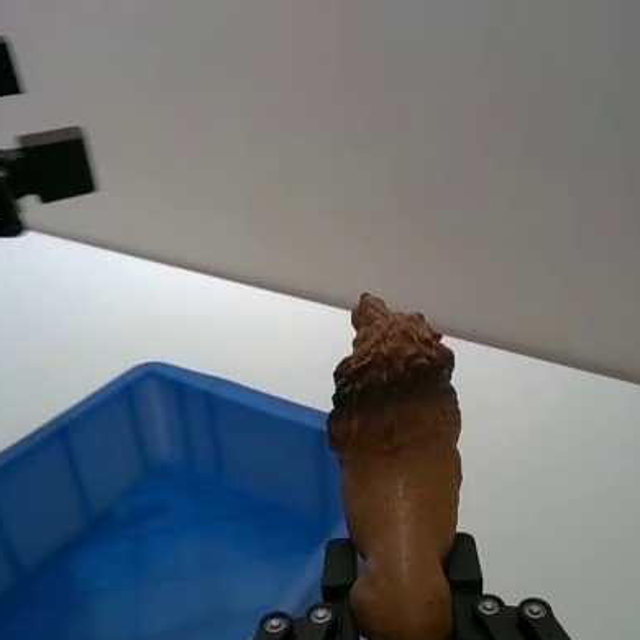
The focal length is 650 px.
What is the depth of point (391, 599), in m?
0.15
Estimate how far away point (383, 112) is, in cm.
50.2
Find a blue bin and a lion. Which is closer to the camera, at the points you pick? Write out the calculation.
Blue bin: at (107, 476), depth: about 37.2 cm
Lion: at (399, 461), depth: about 15.7 cm
Depths: 15.7 < 37.2
Closer: lion
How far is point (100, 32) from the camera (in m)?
0.57
